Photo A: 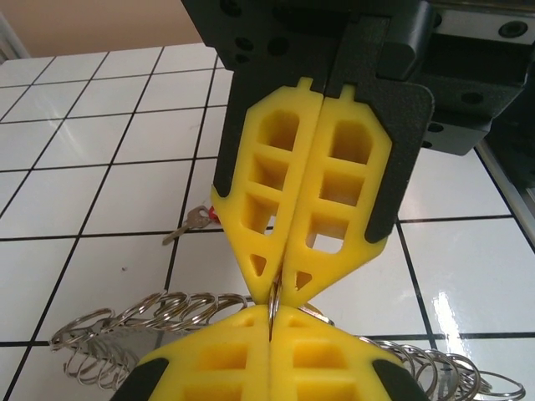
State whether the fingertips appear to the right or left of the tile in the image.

left

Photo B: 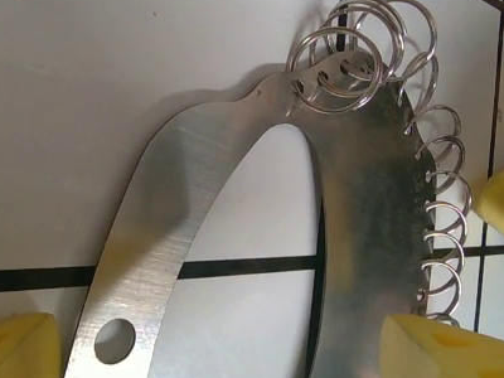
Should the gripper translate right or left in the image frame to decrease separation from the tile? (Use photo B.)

left

